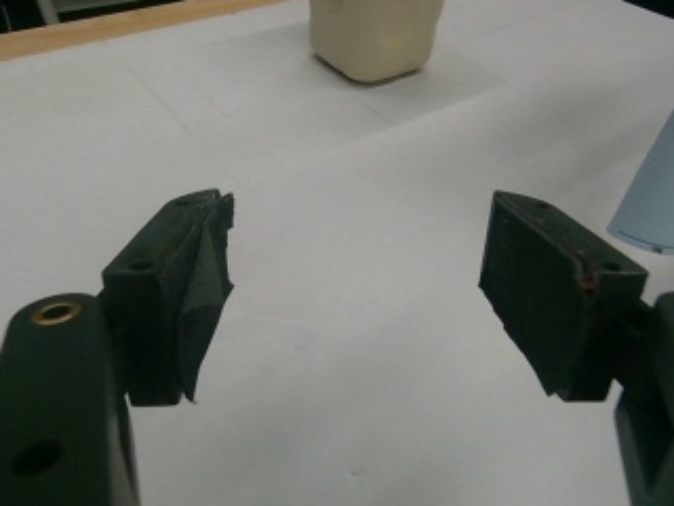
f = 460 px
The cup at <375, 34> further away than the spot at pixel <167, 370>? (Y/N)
Y.

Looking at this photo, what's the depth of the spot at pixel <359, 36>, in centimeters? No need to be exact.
Its depth is about 32 cm.

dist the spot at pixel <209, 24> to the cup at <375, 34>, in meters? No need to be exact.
0.18 m

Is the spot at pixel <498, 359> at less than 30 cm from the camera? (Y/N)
Y.

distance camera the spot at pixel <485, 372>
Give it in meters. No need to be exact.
Somewhere near 0.19 m.

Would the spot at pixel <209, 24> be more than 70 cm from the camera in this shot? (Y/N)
N.

